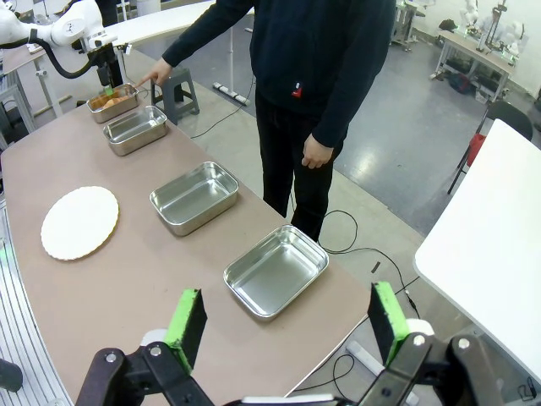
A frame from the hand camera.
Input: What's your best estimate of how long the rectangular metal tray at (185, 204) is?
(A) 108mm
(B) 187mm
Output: B
